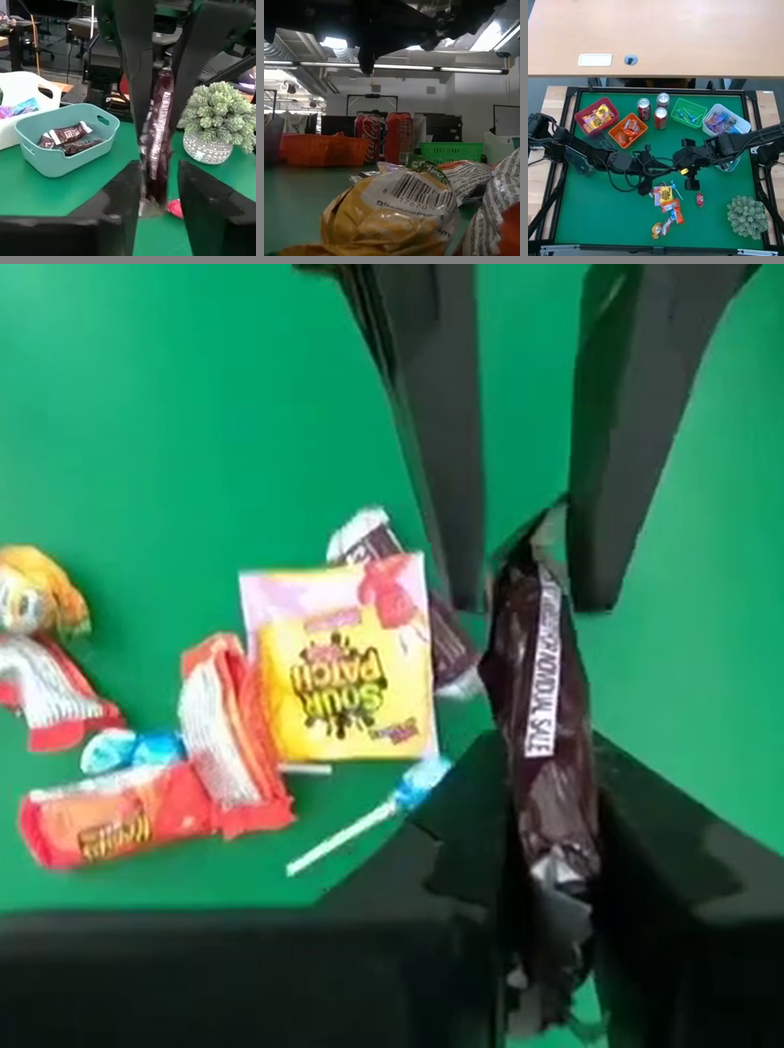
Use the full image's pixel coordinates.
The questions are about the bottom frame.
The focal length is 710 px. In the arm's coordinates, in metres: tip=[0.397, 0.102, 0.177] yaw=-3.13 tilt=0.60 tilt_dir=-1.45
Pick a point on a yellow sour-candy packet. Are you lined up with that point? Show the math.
Yellow sour-candy packet: at (341, 678)
Where the gripper would land if it went straight down: (531, 773)
Offset right in the image ≈ -0.070 m
Offset up in the image ≈ 0.048 m
Image right, in the arm's axes = (cos(yaw), sin(yaw)) = (cos(-3.13), sin(-3.13)) = (-1.000, -0.012)
Image up, in the arm's axes = (-sin(yaw), cos(yaw)) = (0.012, -1.000)
Move = offset right × image right + offset up × image up = -0.070 × (-1.000, -0.012) + 0.048 × (0.012, -1.000) = (0.071, -0.047) m
Goal = tip + move = (0.397, 0.102) + (0.071, -0.047) = (0.468, 0.055) m
Distance to move = √(0.071² + (-0.047)²) = 0.085 m
Lined up (within 0.02 m)? 0.085 ≥ 0.02, so no
